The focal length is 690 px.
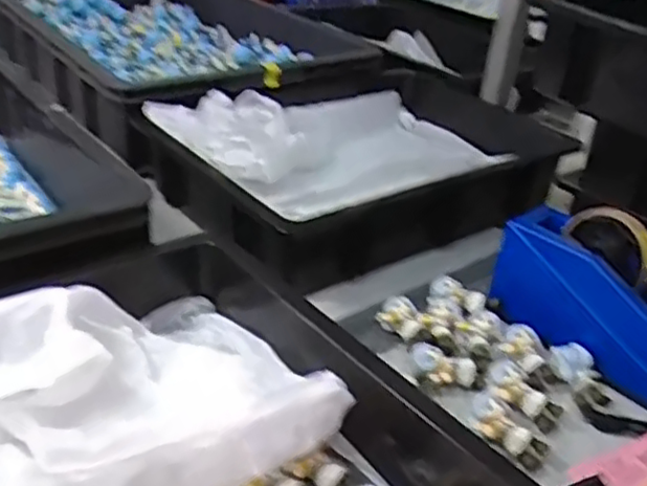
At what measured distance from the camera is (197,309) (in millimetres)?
569

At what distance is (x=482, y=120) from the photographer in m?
0.891

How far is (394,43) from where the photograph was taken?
103.2 centimetres

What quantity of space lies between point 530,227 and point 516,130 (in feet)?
0.918

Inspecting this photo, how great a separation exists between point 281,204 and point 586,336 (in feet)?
1.180

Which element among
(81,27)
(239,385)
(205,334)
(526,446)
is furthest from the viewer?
(81,27)

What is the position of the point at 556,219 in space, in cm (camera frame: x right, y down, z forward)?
(20.6, -2.1, 61.2)

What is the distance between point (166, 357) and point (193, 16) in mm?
861

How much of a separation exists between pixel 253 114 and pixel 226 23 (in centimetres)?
39.0

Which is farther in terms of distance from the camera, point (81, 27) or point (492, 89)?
point (81, 27)

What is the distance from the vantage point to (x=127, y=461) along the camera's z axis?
38.6 centimetres

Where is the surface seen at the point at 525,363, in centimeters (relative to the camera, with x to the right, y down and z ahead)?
(16.5, 9.9, 56.8)

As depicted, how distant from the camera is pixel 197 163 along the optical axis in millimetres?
699

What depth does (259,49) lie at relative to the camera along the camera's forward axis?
1065 mm

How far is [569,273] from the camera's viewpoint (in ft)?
1.894

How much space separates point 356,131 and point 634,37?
42.9 cm

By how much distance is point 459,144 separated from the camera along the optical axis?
2.994 ft

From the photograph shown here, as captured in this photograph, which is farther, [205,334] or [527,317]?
[527,317]

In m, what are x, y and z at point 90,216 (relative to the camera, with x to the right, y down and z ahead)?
(-0.181, -0.021, 0.538)

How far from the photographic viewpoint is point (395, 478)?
1.470 feet

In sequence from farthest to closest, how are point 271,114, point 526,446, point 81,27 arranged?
point 81,27
point 271,114
point 526,446

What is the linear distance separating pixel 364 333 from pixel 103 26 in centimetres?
70.7

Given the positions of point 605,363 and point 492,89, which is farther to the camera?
point 492,89
